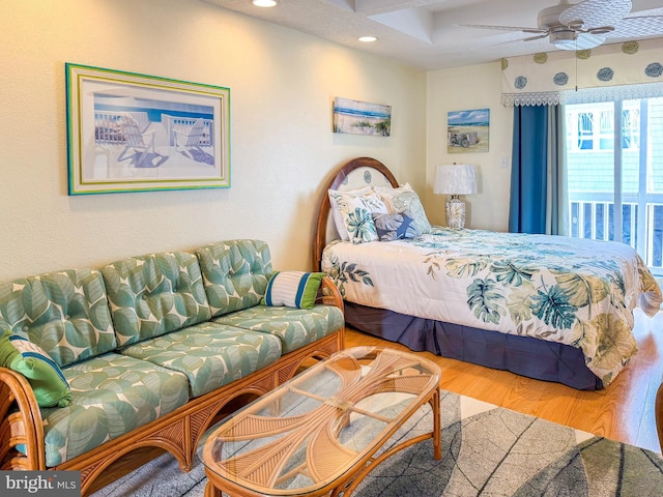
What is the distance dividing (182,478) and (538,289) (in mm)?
2202

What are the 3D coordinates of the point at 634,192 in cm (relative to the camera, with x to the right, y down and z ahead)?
(281, -52, 482)

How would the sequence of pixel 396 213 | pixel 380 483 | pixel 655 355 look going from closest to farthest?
pixel 380 483 → pixel 655 355 → pixel 396 213

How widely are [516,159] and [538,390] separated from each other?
2648 mm

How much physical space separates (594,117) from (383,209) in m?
2.31

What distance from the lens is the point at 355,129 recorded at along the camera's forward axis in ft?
14.9

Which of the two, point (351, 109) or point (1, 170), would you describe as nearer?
point (1, 170)

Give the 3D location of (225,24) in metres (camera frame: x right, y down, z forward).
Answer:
(-0.68, -1.43, 3.31)

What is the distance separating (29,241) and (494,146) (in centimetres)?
427

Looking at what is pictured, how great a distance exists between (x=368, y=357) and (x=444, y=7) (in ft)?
10.1

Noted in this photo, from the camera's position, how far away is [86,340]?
2365 mm

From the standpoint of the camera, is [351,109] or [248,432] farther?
[351,109]

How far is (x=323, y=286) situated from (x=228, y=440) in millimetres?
1637

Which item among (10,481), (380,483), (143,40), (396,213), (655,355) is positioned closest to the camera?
(10,481)

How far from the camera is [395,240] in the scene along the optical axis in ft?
13.6

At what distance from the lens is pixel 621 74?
440 centimetres

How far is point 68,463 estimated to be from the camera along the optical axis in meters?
1.78

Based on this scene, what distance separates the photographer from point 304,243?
13.6 feet

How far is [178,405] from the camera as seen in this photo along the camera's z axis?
2152 millimetres

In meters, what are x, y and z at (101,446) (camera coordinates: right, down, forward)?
(-0.83, 0.71, 1.87)

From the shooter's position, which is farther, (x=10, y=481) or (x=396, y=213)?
(x=396, y=213)

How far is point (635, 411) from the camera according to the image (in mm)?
2752

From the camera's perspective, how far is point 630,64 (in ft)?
14.3
